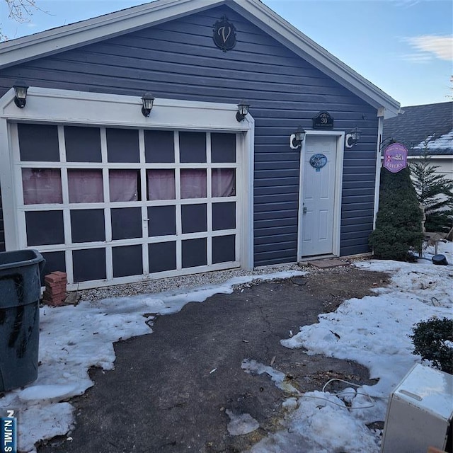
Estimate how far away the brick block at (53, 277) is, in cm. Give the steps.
Opposite edges: (44, 280), (63, 275)
Actual span ≈ 24.2 cm
Apparent span = sqrt((63 - 44)^2 + (280 - 275)^2) = 20 px
Focal length ≈ 360 px
Depth = focal length * actual span / apparent span = 360 * 24.2 / 20 = 435.6 cm
